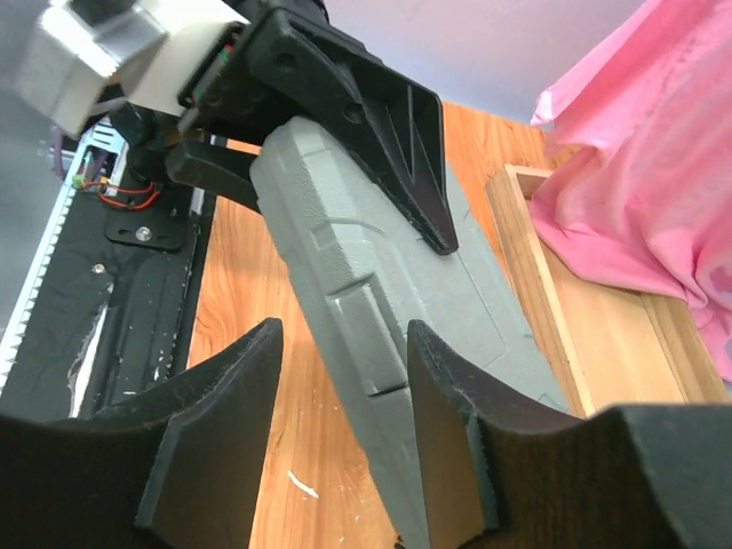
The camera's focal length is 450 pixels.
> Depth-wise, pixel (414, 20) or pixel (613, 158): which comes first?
pixel (613, 158)
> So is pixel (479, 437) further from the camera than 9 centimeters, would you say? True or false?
false
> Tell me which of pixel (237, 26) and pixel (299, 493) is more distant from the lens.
pixel (299, 493)
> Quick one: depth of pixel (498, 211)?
approx. 60.7 centimeters
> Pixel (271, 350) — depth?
approx. 13.0 centimeters
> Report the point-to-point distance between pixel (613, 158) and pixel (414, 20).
approx. 35.8 centimeters
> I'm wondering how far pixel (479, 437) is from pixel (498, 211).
approx. 58.2 centimeters
